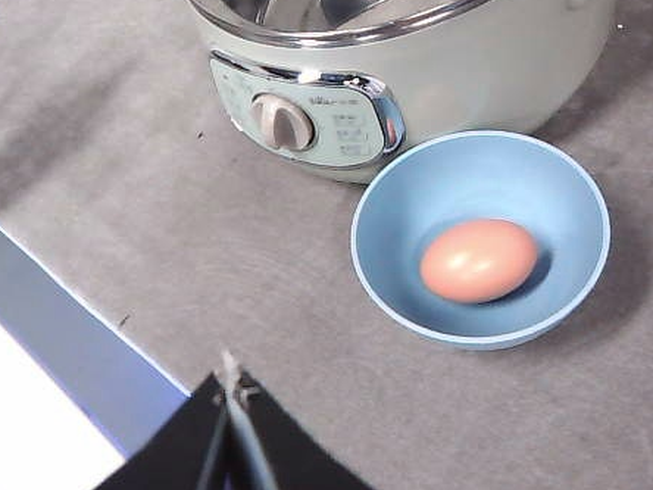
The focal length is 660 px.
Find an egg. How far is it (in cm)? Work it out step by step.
Pixel: (477, 258)
Opposite edges: (479, 219), (479, 302)
Size in the image = 302 - 219 = 83 px
True size ≈ 4.3 cm
Distance = focal length × true size / size in the image = 660 × 4.3 / 83 = 34.2 cm
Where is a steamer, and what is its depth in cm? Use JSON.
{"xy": [453, 68], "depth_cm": 32.1}
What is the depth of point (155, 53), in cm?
57.3
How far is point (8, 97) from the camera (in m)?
0.615
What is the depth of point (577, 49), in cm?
35.0
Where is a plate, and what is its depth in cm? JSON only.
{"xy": [397, 277], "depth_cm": 37.3}
